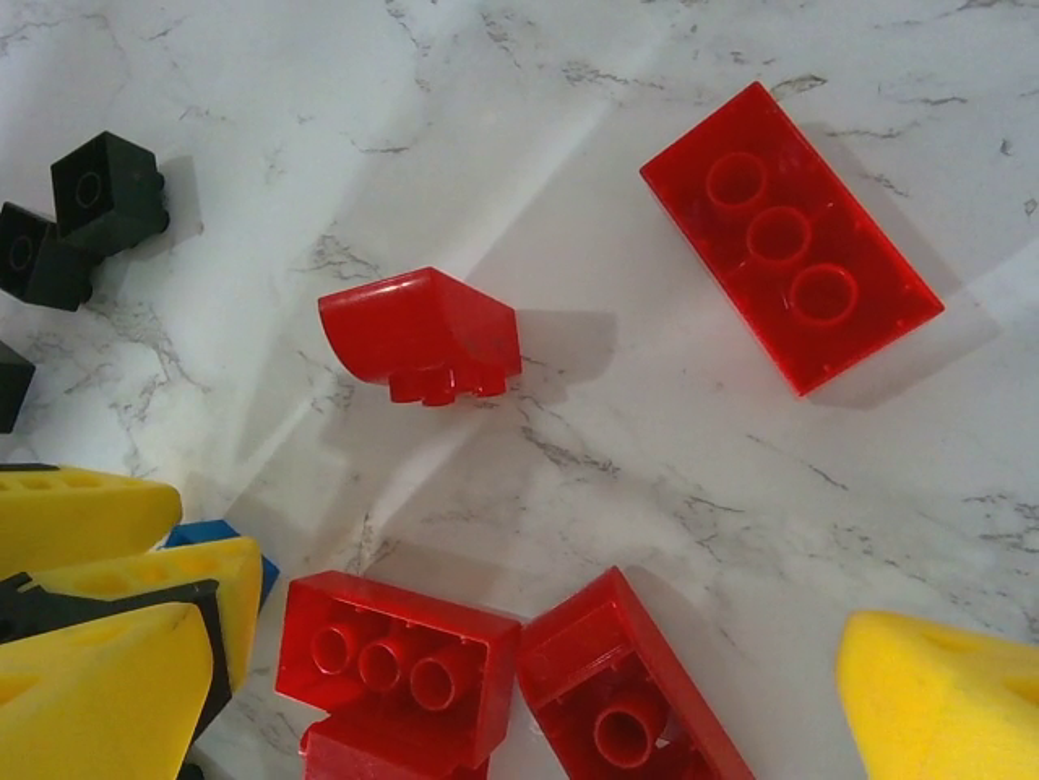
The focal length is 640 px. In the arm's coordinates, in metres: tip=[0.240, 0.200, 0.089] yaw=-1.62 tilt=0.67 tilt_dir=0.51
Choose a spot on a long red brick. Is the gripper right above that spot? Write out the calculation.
Long red brick: pixel (791, 238)
Where the gripper would land: (634, 575)
Error right in the image ≈ 0.039 m
Error up in the image ≈ 0.076 m
Image right, in the arm's axes = (cos(yaw), sin(yaw)) = (cos(-1.62), sin(-1.62)) = (-0.049, -0.999)
Image up, in the arm's axes = (-sin(yaw), cos(yaw)) = (0.999, -0.049)
Move = error right × image right + error up × image up = 0.039 × (-0.049, -0.999) + 0.076 × (0.999, -0.049) = (0.074, -0.043) m
Target = tip + move = (0.240, 0.200) + (0.074, -0.043) = (0.314, 0.157) m
Distance to move = √(0.074² + (-0.043)²) = 0.086 m
Lined up (within 0.02 m)? 0.086 ≥ 0.02, so no
